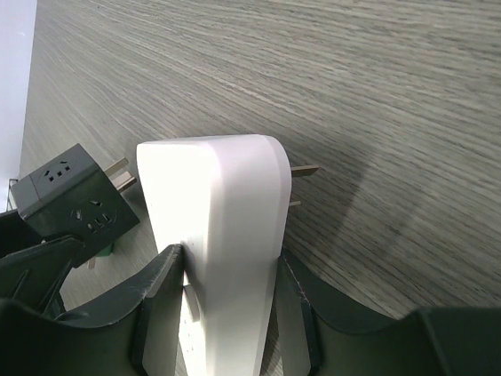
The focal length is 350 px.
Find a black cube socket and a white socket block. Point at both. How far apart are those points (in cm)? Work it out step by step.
Black cube socket: pixel (67, 197), depth ≈ 22.8 cm
White socket block: pixel (217, 191), depth ≈ 10.6 cm
Gap in the image plane ≈ 10.6 cm
Depth gap = 22.8 - 10.6 = 12.2 cm
Distance = √(gap in the image plane² + depth gap²) = √(10.6² + 12.2²) = 16.2 cm
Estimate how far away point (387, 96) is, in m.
0.133
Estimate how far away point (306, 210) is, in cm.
16.2
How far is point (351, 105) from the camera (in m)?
0.145
